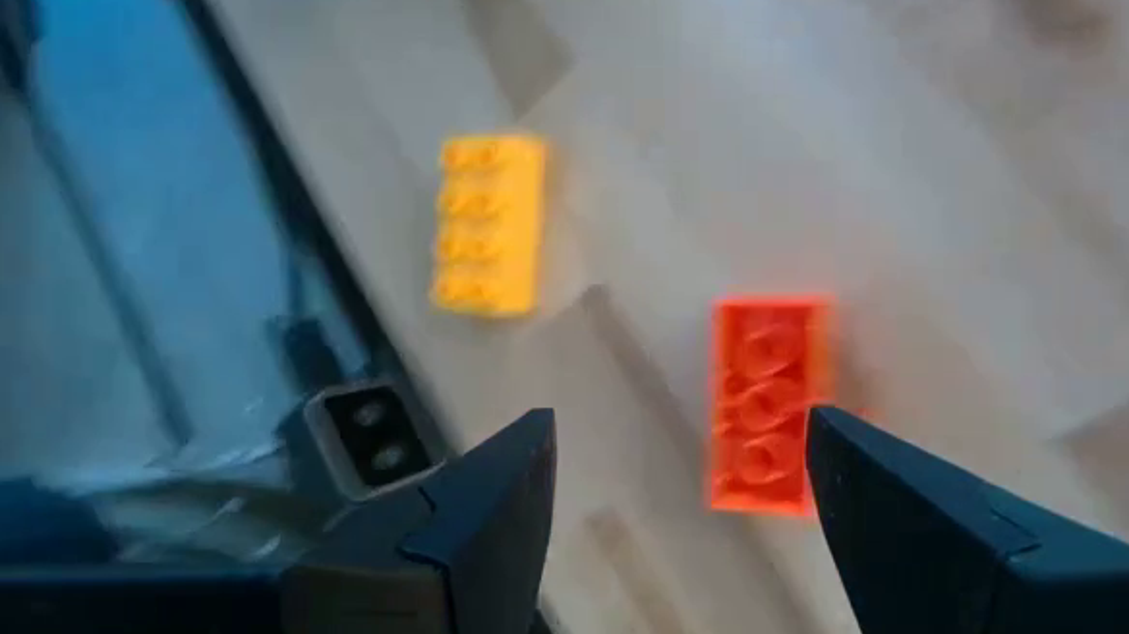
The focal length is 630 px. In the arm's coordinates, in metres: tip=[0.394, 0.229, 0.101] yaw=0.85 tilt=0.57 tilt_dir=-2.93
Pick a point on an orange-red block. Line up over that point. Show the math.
Orange-red block: at (770, 331)
Spot straight below the gripper: (797, 379)
Error right in the picture ≈ -0.007 m
Error up in the picture ≈ 0.014 m
Picture right, in the arm's axes = (cos(yaw), sin(yaw)) = (cos(0.85), sin(0.85)) = (0.660, 0.751)
Picture up, in the arm's axes = (-sin(yaw), cos(yaw)) = (-0.751, 0.660)
Move = error right · picture right + error up · picture up = -0.007 · (0.660, 0.751) + 0.014 · (-0.751, 0.660) = (-0.015, 0.004) m
Target = tip + move = (0.394, 0.229) + (-0.015, 0.004) = (0.379, 0.233) m
Distance to move = √((-0.015)² + 0.004²) = 0.016 m
Lined up before the move (within 0.02 m)? 0.016 < 0.02, so yes
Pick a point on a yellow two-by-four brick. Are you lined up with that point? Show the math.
Yellow two-by-four brick: at (488, 244)
Spot straight below the gripper: (797, 379)
Error right in the picture ≈ -0.106 m
Error up in the picture ≈ 0.042 m
Picture right, in the arm's axes = (cos(yaw), sin(yaw)) = (cos(0.85), sin(0.85)) = (0.660, 0.751)
Picture up, in the arm's axes = (-sin(yaw), cos(yaw)) = (-0.751, 0.660)
Move = error right · picture right + error up · picture up = -0.106 · (0.660, 0.751) + 0.042 · (-0.751, 0.660) = (-0.102, -0.052) m
Target = tip + move = (0.394, 0.229) + (-0.102, -0.052) = (0.292, 0.177) m
Distance to move = √((-0.102)² + (-0.052)²) = 0.114 m
Lined up (within 0.02 m)? 0.114 ≥ 0.02, so no
